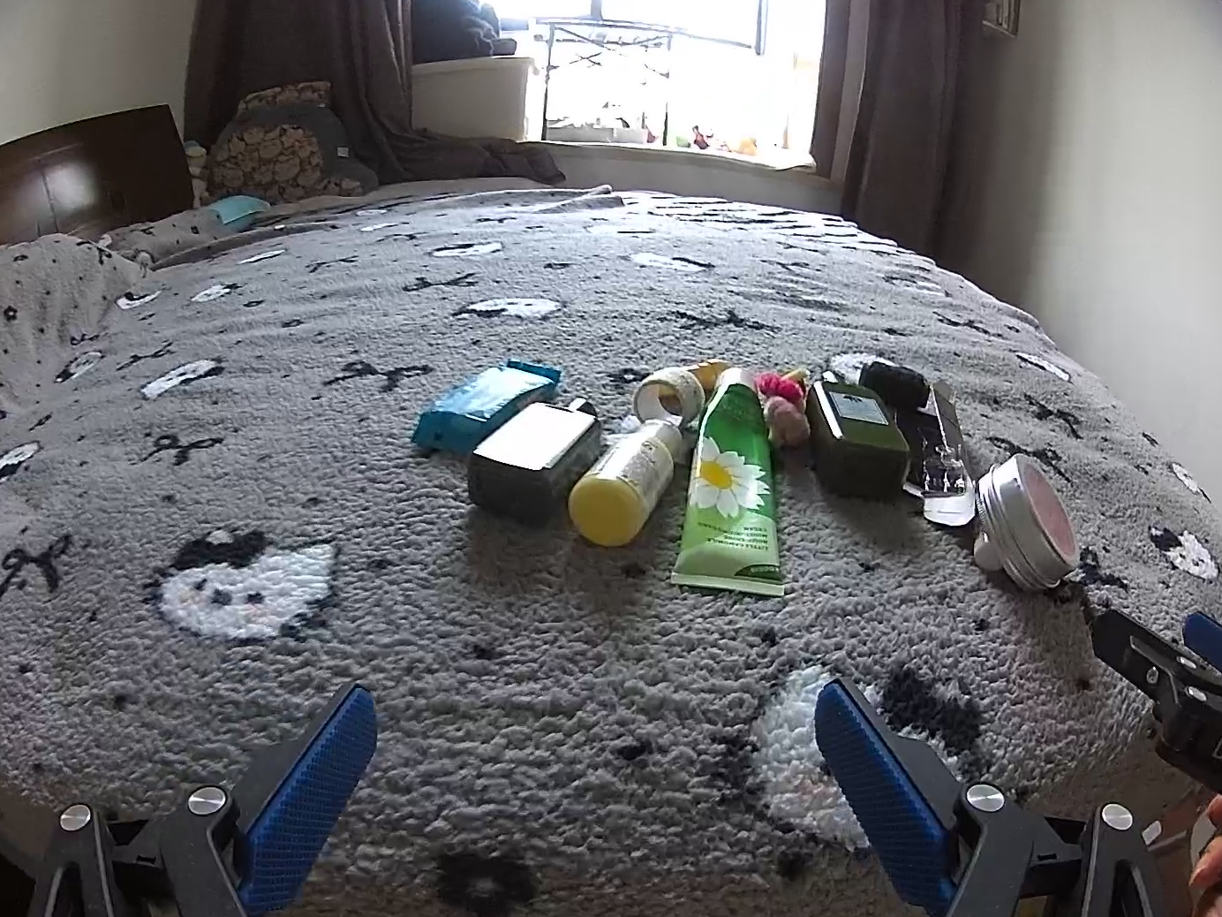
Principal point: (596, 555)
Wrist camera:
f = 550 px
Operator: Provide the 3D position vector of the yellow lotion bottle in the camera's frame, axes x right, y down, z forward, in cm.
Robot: (0.4, -1.1, 21.5)
